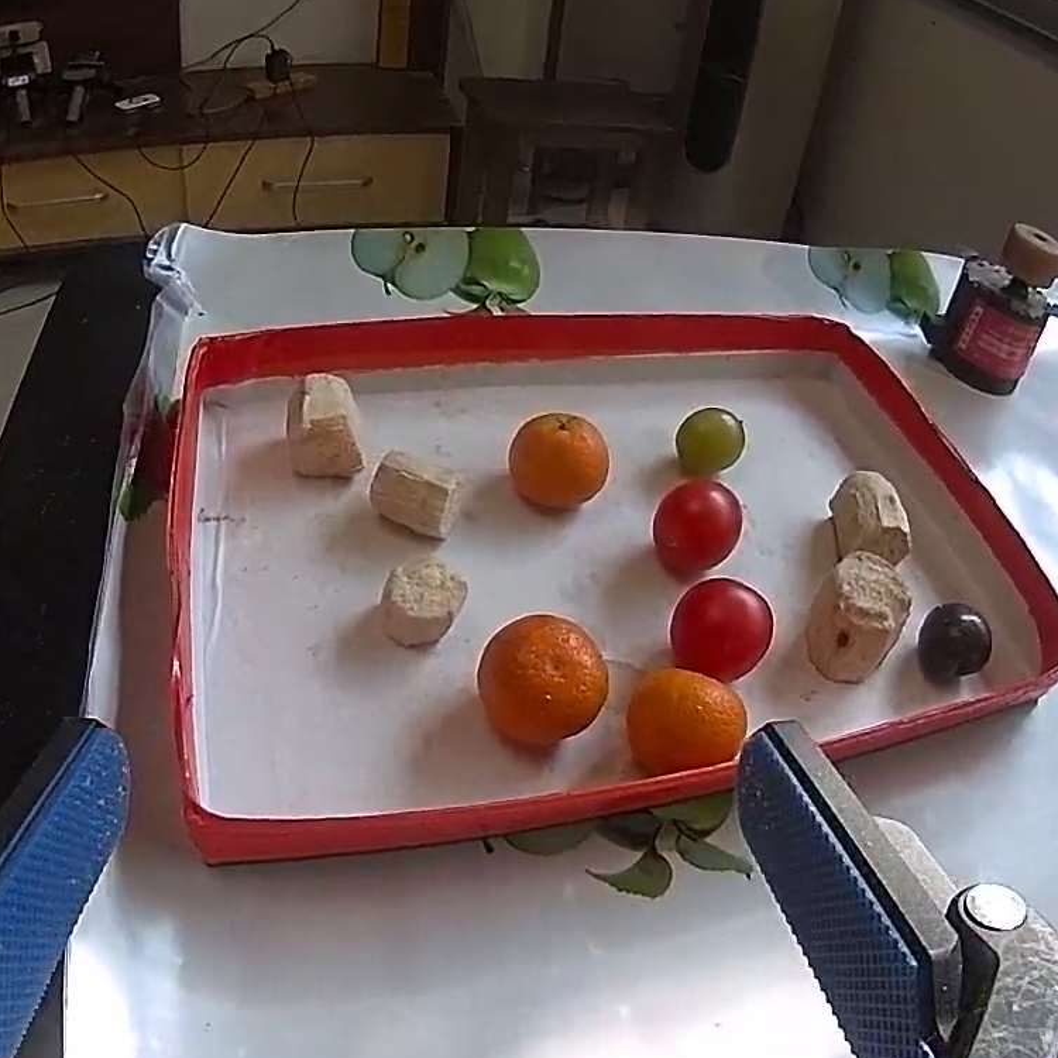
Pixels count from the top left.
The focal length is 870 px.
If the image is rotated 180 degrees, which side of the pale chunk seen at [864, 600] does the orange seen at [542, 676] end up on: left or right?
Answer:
right
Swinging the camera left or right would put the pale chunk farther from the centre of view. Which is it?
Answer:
left
